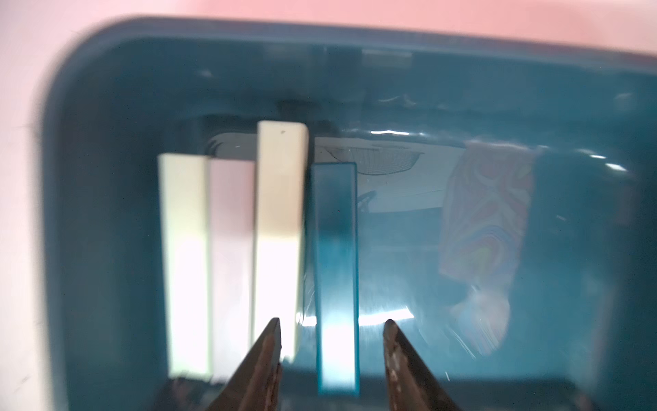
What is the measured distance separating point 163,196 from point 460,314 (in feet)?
0.728

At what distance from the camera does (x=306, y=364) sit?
0.596ft

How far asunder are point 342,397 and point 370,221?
0.444ft

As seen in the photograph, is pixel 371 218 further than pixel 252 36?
Yes

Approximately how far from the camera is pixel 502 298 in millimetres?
178

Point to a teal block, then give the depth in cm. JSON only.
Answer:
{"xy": [336, 270], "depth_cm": 14.0}

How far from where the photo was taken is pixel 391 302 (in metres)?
0.177

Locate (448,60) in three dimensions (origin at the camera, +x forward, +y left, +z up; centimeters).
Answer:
(9.7, -5.1, 5.6)

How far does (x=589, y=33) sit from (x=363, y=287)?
9.04 inches

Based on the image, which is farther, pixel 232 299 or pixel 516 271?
pixel 516 271

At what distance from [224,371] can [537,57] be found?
0.741 ft

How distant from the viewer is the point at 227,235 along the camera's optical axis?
13.8 cm

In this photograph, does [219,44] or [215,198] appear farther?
[215,198]

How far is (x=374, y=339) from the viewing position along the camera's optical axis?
0.592 ft

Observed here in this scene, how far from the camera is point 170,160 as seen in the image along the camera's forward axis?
133 millimetres

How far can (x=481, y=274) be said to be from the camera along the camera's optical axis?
0.175 metres

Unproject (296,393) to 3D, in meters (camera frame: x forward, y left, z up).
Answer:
(0.184, 0.026, -0.143)

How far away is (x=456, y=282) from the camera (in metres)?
0.176
